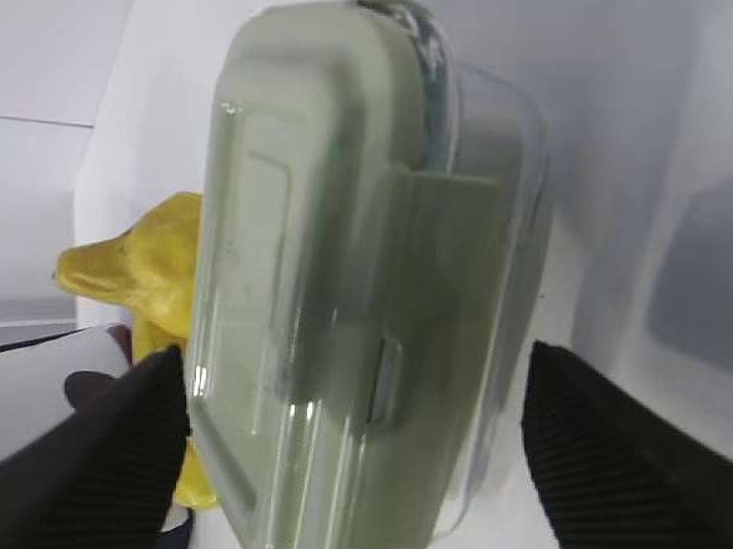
Question: Determine the additional camera distance of pixel (60,38) over pixel (648,272). Roughly is fine.
Answer: 46 cm

Question: Taking depth into account, what's the distance between pixel (60,38) and the lunch box @ (332,292)? Roughly is fine.
Answer: 60 cm

Question: Guess how far the lunch box @ (332,292) is from the lens. Roughly is fine.
Answer: 12 cm

Question: Hey, which is nearer the camera, pixel (61,170) or pixel (170,60)?
Answer: pixel (170,60)

